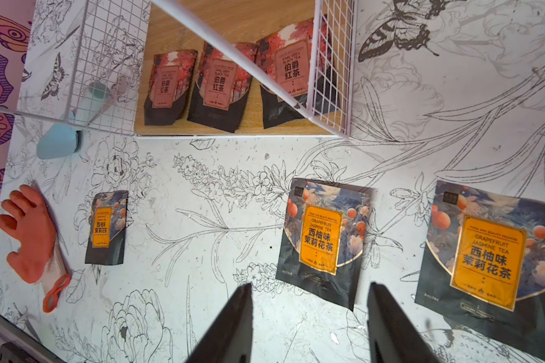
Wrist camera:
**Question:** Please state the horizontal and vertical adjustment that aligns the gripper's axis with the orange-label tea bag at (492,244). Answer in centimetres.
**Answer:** right: 12.6 and down: 5.0

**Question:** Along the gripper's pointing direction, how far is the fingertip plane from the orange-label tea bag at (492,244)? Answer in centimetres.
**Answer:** 7.7

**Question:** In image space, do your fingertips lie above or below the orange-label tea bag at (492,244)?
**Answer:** below

